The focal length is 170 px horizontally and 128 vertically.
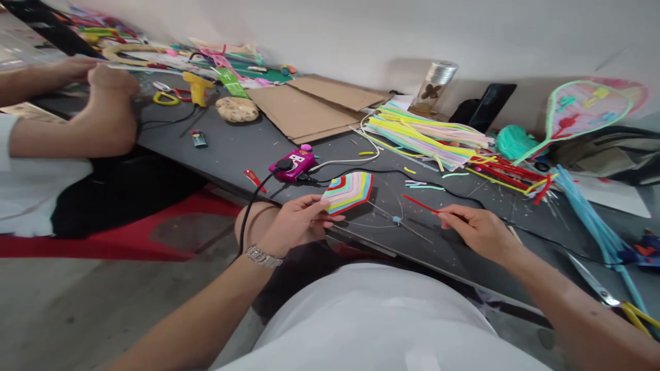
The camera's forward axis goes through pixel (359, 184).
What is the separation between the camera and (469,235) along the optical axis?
23.6 cm

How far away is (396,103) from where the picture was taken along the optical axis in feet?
1.816

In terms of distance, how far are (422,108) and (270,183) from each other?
1.789ft

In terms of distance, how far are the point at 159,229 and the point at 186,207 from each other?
1.611 ft

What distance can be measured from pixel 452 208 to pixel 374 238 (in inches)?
6.08

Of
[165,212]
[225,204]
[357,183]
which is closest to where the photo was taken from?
[357,183]

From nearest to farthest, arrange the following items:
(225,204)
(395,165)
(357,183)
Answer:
(357,183)
(395,165)
(225,204)

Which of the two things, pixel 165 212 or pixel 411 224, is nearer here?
pixel 411 224

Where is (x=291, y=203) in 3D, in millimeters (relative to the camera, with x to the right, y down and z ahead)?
(-118, 43, 291)

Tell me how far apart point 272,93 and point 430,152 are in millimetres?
553

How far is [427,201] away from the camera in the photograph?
377 mm

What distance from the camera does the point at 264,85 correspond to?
56.5cm

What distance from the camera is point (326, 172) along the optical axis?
1.302ft

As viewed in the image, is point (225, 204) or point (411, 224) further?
point (225, 204)

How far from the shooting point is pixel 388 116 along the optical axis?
48.8 centimetres

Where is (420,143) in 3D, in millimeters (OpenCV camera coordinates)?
(160, -141, 436)

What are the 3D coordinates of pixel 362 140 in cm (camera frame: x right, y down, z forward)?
(0.9, -16.6, 47.8)

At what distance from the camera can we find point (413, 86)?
23.31 inches

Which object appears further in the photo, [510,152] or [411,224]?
[510,152]

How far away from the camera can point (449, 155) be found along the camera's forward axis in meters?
0.419

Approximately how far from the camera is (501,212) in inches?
14.90

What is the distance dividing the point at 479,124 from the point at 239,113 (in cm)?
69.1

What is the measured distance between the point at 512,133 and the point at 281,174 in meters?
0.642
